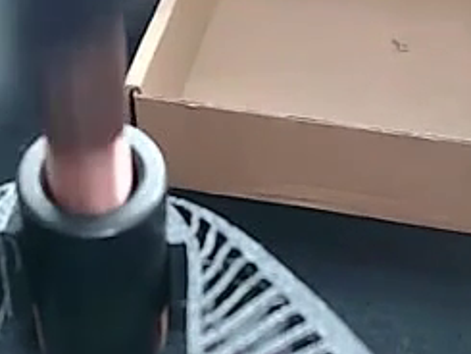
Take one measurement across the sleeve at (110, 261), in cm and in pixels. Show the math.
Actual span ≈ 2.0 cm
Endpoints: (21, 267), (169, 258)
Apparent span = √((169 - 21)² + (267 - 258)²) = 148 px
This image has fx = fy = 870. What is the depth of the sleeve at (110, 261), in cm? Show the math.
Depth = focal length · actual span / apparent span = 870 · 2.0 / 148 = 11.8 cm
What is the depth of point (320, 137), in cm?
26.7
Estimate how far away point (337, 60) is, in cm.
34.6
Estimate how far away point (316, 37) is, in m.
0.359
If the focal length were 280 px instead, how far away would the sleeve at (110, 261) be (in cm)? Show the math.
Depth = focal length · actual span / apparent span = 280 · 2.0 / 148 = 3.8 cm
